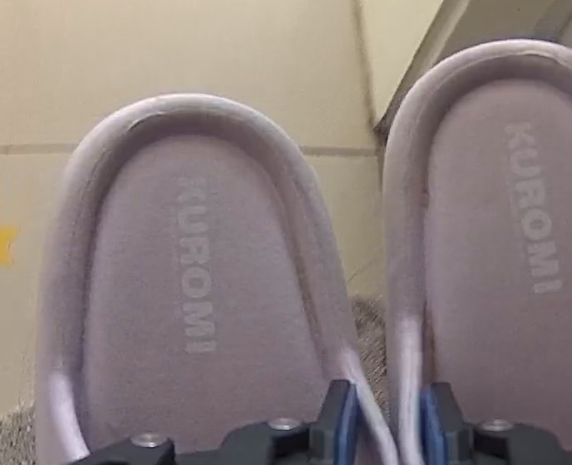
Q1. The point at (49, 4) or the point at (544, 55): which one is nearer the camera?
A1. the point at (544, 55)

Q2. The point at (353, 191) or the point at (288, 365): which one is nearer the camera?
A2. the point at (288, 365)

Q3. The point at (22, 39) or the point at (456, 452): which one is nearer the camera?
A3. the point at (456, 452)

Q4. Estimate how far from the lens the point at (177, 33) is.
A4. 0.555 metres

